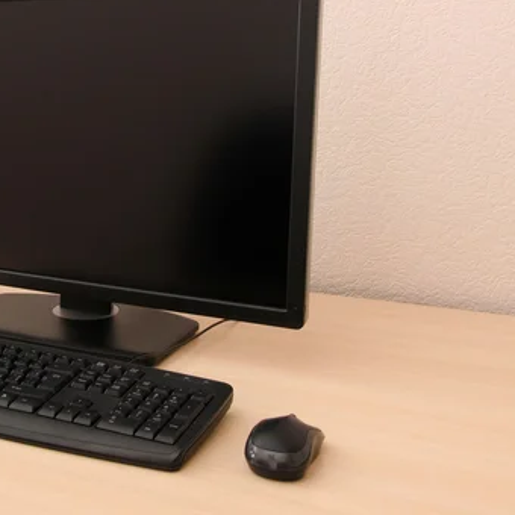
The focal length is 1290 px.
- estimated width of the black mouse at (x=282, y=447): 0.2 feet
